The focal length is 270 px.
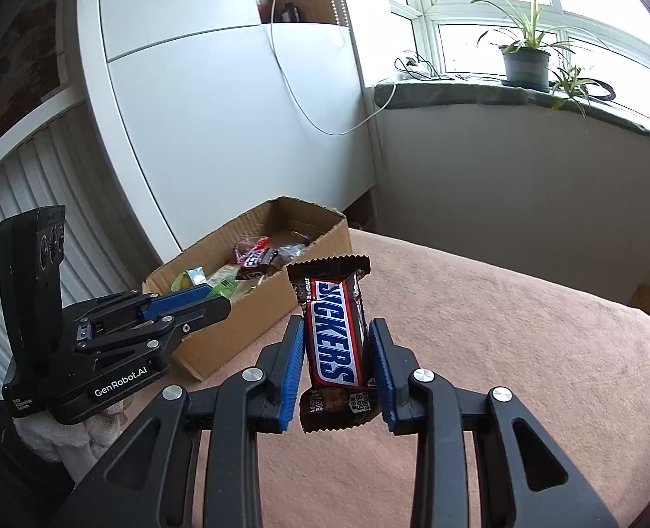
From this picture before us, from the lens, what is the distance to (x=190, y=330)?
0.15 m

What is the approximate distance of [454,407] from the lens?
0.199 feet

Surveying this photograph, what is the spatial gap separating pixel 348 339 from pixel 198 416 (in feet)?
0.21

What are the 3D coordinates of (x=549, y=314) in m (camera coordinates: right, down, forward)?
(0.238, 0.056, 0.207)

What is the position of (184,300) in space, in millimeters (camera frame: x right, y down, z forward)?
(-105, 27, 178)

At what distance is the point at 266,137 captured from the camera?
0.47 metres

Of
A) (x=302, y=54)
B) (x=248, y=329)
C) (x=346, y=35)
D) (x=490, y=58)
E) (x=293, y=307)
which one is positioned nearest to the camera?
(x=248, y=329)

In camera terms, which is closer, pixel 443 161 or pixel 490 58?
pixel 443 161

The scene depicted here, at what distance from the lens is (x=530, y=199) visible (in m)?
0.52

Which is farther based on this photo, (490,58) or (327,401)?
(490,58)

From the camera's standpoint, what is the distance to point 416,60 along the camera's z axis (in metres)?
0.77

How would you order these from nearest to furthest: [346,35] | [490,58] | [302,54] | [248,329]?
[248,329] < [302,54] < [346,35] < [490,58]

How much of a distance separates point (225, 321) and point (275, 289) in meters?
0.06

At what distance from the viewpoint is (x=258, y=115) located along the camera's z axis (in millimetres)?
442

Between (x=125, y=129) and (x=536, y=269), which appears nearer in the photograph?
(x=125, y=129)

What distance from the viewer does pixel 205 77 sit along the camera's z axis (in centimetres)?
33.2

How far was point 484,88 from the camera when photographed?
43.7 centimetres

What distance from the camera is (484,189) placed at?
0.60 metres

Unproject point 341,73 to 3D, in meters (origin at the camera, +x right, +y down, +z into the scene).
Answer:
(0.037, -0.493, 0.562)

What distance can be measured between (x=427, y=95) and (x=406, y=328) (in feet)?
1.96

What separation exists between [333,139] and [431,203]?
1.135 feet

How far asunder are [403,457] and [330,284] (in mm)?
154

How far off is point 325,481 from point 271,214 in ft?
1.24
